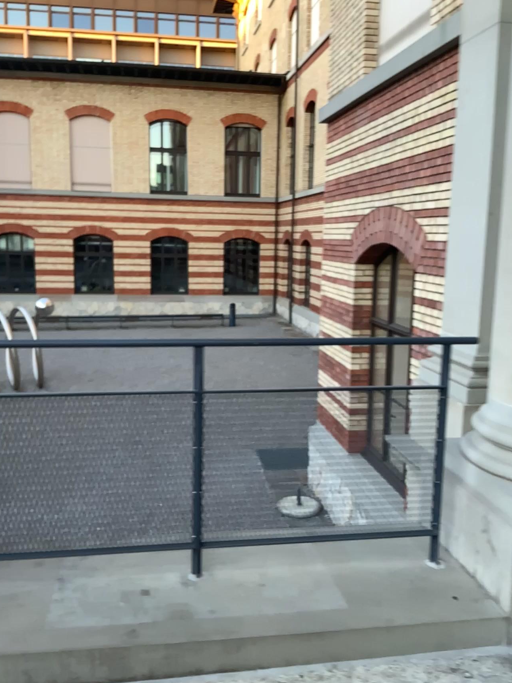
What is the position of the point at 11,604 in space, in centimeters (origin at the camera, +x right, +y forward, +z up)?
(-93, 247, -100)

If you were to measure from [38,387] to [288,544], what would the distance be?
1337mm

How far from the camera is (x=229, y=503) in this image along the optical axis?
108 inches

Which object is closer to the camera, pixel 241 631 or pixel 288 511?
pixel 241 631

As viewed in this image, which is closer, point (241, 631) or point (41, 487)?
point (241, 631)

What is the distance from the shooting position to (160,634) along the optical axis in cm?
234

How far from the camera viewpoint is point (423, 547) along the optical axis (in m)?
2.97

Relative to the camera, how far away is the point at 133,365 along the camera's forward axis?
259 centimetres

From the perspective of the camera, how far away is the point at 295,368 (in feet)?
8.82

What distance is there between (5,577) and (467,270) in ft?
11.3

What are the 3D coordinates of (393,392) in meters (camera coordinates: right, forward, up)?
(0.59, 2.77, -0.22)

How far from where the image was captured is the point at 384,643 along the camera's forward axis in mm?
2454

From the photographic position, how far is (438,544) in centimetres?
294

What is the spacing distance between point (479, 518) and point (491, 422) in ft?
1.39

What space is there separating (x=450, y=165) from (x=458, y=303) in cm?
102

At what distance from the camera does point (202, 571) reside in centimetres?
275

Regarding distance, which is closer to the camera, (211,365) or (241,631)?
(241,631)

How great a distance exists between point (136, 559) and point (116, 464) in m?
0.50

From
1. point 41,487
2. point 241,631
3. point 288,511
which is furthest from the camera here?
point 288,511

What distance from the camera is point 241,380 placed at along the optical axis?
2668mm

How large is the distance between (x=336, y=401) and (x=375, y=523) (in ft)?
1.97

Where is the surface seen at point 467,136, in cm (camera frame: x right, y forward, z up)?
(148, 446, 144)

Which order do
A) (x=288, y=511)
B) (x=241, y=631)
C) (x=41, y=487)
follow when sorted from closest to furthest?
1. (x=241, y=631)
2. (x=41, y=487)
3. (x=288, y=511)
